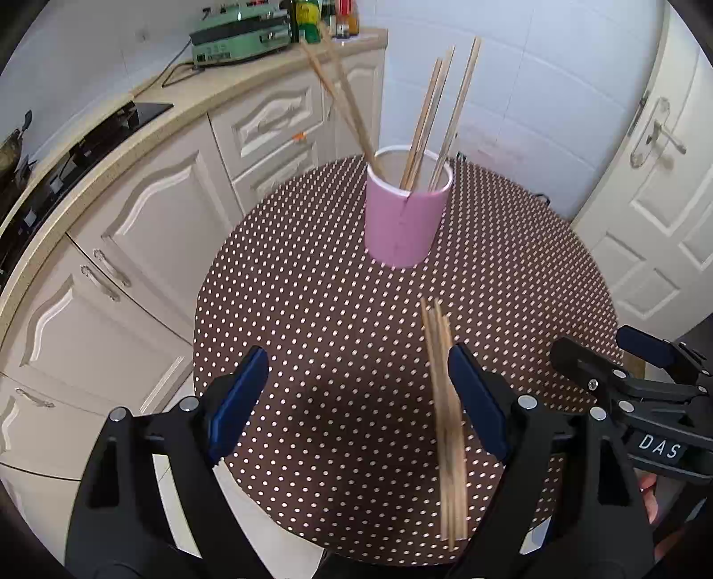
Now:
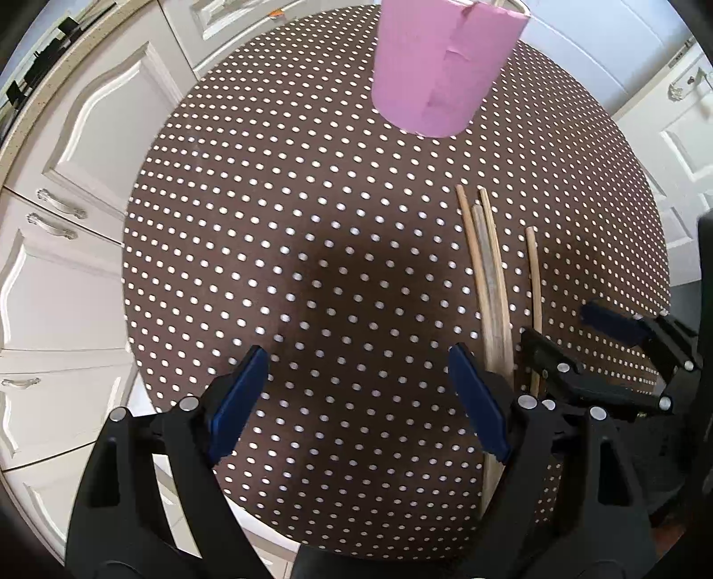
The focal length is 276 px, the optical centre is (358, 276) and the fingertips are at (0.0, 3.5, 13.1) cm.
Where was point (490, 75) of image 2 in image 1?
[428, 230]
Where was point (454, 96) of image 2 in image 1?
[408, 242]
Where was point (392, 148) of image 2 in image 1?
[375, 277]
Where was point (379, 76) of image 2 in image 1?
[367, 230]
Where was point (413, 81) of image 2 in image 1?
[384, 236]
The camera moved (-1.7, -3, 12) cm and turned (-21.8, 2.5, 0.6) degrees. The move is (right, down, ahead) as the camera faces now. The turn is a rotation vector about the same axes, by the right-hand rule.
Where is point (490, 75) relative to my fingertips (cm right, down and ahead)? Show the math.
In image 1: (428, 230)
Lens distortion: too large to triangulate
Depth ≈ 11.3 cm
Right of the camera ≈ 7.7 cm
Down from the camera ≈ -11.6 cm
Offset = (right, down, depth) - fingertips = (7.7, -11.6, 11.3) - (0.0, 3.5, 13.1) = (7.7, -15.1, -1.8) cm
Between the fingers? no
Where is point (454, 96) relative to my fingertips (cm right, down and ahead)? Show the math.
In image 1: (408, 242)
Lens distortion: too large to triangulate
Depth ≈ 13.2 cm
Right of the camera ≈ 5.8 cm
Down from the camera ≈ -10.8 cm
Offset = (right, down, depth) - fingertips = (5.8, -10.8, 13.2) - (0.0, 3.5, 13.1) = (5.8, -14.3, 0.1) cm
Between the fingers? no
